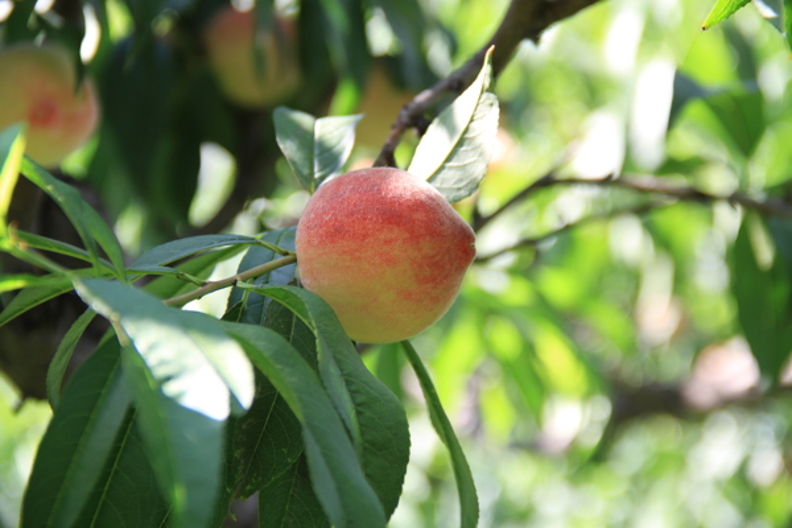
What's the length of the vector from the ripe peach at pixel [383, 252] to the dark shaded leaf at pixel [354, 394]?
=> 6.6cm
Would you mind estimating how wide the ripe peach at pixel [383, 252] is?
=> 6.1cm
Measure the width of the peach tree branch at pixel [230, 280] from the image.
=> 0.3cm
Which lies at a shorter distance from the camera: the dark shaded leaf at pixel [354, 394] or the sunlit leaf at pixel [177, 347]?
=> The sunlit leaf
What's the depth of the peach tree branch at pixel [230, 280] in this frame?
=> 46.9cm
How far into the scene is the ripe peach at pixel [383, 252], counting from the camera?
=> 47.1cm
